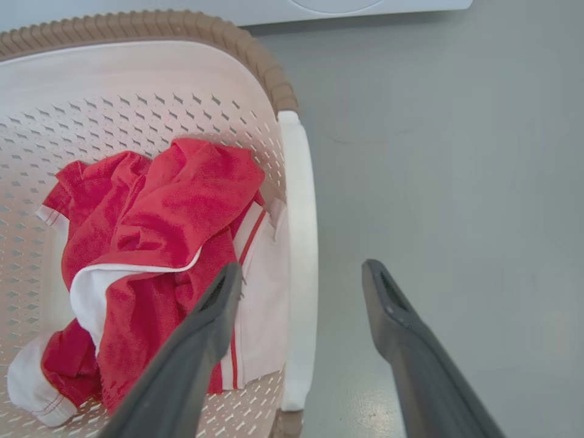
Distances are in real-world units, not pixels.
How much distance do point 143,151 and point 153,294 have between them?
0.127 m

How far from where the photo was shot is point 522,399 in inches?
8.70

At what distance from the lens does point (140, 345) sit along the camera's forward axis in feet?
0.620

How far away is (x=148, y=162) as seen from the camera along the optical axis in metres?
0.259

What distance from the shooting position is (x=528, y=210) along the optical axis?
251 mm

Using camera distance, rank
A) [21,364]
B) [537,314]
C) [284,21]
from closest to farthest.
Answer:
1. [21,364]
2. [537,314]
3. [284,21]

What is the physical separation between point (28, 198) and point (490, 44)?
0.441 metres

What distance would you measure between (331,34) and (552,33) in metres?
0.212

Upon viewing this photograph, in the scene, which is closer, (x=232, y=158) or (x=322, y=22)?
(x=232, y=158)

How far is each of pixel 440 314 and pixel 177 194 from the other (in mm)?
229

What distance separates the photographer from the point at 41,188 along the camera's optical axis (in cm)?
25.8

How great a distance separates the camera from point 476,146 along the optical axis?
0.890ft

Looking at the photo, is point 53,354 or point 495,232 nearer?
point 53,354

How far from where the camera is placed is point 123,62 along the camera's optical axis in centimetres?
18.3

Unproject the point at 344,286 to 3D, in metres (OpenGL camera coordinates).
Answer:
(0.045, -0.058, -0.252)

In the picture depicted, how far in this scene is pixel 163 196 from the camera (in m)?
0.189

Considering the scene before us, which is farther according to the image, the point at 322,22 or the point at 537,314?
the point at 322,22

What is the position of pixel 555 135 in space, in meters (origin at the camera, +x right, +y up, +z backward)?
(0.236, 0.075, -0.260)

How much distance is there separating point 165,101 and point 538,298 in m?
0.326

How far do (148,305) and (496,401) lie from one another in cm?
28.1

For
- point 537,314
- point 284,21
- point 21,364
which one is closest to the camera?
point 21,364

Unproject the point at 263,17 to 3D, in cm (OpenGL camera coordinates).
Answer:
(-2.8, 20.1, -31.1)

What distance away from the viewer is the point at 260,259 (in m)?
0.233
